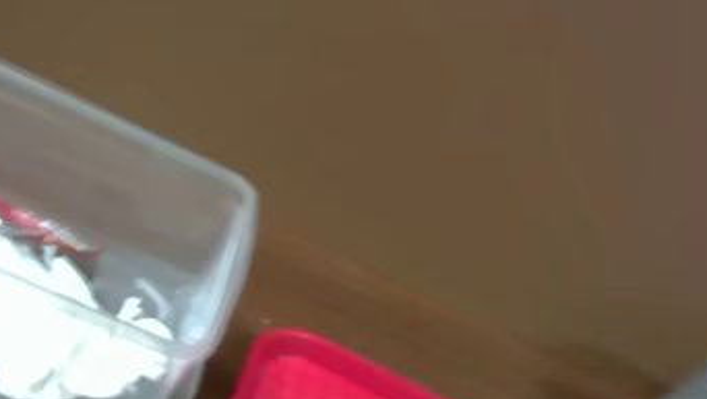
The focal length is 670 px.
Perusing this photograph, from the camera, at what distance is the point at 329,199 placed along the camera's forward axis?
0.624 meters

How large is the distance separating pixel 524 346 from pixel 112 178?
0.430 metres

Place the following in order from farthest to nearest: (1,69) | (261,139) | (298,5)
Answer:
(261,139) > (298,5) > (1,69)

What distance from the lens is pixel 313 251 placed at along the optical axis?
62.4 cm

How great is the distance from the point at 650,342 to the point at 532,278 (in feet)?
0.448

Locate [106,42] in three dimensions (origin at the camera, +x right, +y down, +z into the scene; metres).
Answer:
(-0.213, -0.136, 0.560)

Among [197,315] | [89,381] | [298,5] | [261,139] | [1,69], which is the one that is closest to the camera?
[89,381]

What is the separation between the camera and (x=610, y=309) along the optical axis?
673 mm

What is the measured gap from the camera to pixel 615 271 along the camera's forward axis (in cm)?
65.6

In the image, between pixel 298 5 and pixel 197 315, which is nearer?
pixel 197 315

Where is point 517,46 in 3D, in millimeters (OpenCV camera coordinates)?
(126, -121, 568)

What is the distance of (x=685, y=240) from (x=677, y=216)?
0.028 m

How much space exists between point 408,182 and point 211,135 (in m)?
0.181

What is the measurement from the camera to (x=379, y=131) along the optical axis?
597 millimetres

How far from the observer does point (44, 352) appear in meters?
0.338

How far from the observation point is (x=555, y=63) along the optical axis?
57.5 centimetres

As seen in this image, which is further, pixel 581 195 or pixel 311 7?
pixel 581 195

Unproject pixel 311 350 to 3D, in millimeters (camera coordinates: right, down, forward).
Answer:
(-32, 109, 482)

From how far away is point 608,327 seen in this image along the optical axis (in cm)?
68.2

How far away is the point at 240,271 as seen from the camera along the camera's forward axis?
352mm

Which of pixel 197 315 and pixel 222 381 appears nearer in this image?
pixel 197 315

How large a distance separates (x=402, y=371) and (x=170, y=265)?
201 millimetres

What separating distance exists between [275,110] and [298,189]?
0.077 metres
